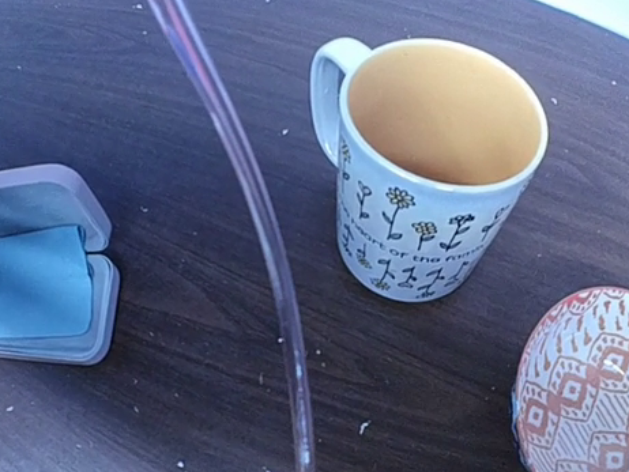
The scene depth at the point at (100, 98) is 35.6 cm.
The distance from the camera to the open grey-pink case at (11, 265) comes out to 26.0 cm.
Comparing the red patterned bowl at (609, 401) and the point at (323, 207), the smaller distance from the camera belongs to the red patterned bowl at (609, 401).
The distance separating the open grey-pink case at (11, 265) and the red patterned bowl at (609, 401) is roughly 38.1 cm.
